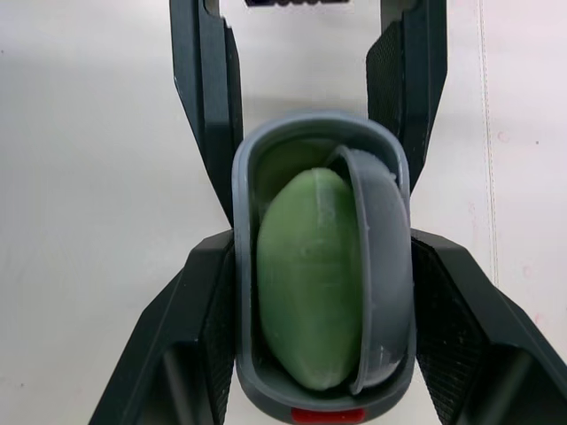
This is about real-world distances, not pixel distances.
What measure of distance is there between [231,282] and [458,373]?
4.7cm

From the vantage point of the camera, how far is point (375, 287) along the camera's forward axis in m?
0.06

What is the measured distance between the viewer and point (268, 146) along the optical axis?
0.273ft

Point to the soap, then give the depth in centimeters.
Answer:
(306,274), 6.6 centimeters

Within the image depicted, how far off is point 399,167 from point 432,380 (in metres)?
0.05

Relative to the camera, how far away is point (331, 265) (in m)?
0.07

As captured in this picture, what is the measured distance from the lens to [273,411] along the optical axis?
0.07m

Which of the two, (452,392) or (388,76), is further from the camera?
(388,76)

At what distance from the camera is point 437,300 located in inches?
2.69

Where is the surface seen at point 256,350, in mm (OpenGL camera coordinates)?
(-6, -30, -76)

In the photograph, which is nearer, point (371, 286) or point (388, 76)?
point (371, 286)

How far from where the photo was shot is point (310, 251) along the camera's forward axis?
6.6 centimetres

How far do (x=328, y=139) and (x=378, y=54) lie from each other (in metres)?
0.04

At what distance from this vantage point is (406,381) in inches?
2.84

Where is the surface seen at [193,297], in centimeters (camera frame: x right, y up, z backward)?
(-1.7, -1.5, -6.3)

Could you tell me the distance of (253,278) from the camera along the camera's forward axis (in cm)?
7.6

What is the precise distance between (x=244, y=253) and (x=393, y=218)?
3.2 cm

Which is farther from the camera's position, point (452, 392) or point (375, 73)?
point (375, 73)
